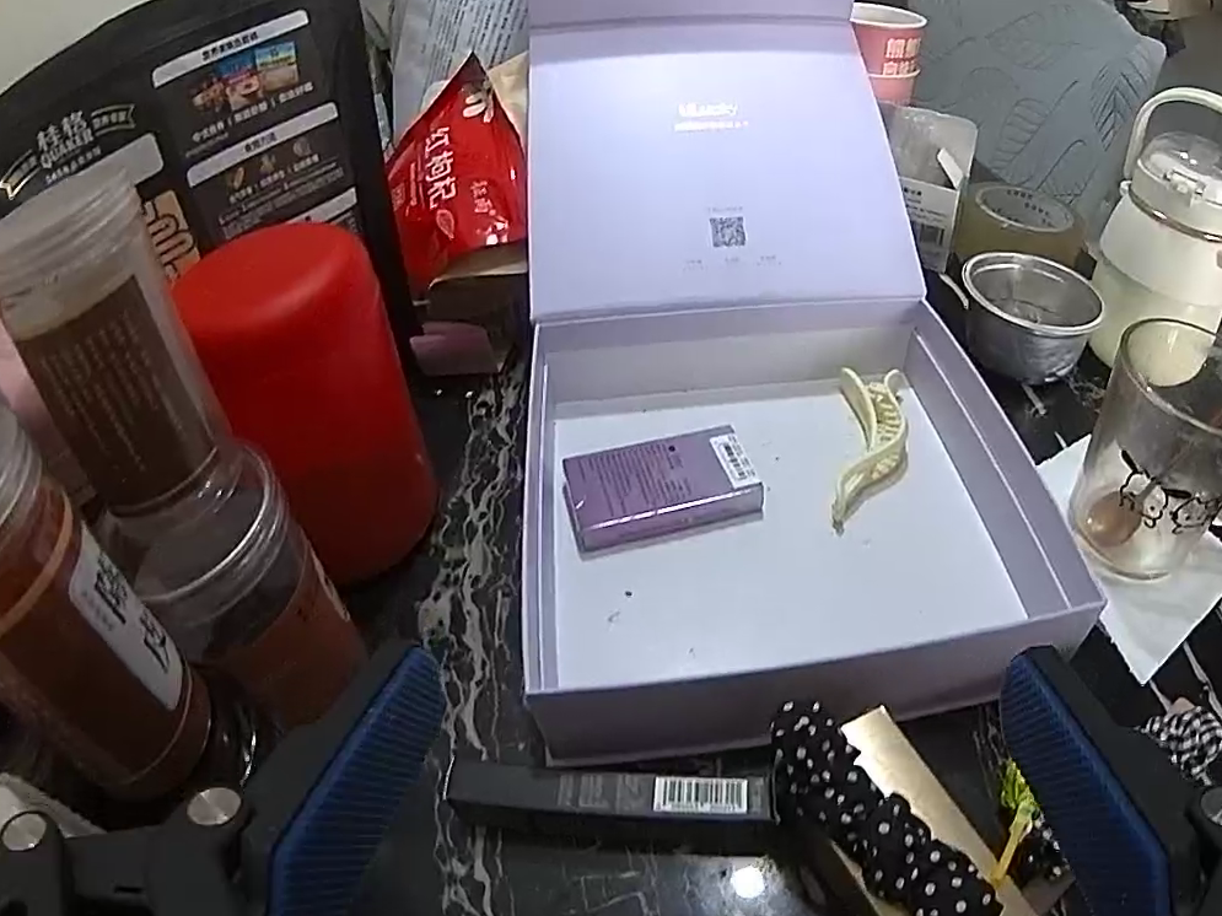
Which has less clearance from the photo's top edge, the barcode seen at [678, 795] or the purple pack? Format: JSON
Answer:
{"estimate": "the purple pack"}
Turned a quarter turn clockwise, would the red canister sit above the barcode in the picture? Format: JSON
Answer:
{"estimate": "yes"}
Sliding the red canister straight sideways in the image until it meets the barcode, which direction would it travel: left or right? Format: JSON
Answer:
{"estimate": "right"}
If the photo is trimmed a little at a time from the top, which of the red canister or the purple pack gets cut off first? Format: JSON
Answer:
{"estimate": "the red canister"}
